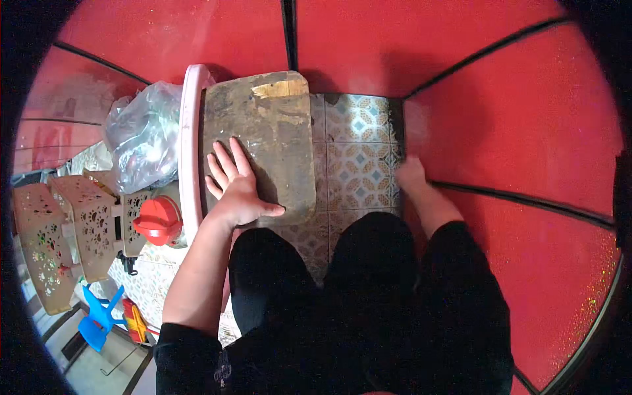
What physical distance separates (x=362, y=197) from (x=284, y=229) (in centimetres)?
31.8

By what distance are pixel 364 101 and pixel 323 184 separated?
35.6 centimetres

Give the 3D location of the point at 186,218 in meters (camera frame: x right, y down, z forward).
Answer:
(-0.243, 0.032, 0.309)

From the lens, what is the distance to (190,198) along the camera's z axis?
1.013 ft

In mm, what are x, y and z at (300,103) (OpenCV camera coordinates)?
(-33, -172, 327)

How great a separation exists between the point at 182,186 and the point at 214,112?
0.150 m

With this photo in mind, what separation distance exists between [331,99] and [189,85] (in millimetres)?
519

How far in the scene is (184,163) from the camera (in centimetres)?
29.7

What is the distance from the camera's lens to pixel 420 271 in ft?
1.892

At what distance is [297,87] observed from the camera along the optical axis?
0.321 metres

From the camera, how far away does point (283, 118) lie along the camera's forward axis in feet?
1.083

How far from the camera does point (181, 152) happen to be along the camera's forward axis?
0.292 meters

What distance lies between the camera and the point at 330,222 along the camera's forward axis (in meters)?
0.757

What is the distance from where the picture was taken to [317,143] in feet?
2.322

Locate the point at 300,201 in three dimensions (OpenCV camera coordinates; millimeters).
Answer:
(-33, 1, 354)

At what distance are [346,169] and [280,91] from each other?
45.3cm

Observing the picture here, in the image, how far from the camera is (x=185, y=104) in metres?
0.280

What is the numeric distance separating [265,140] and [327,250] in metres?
0.541
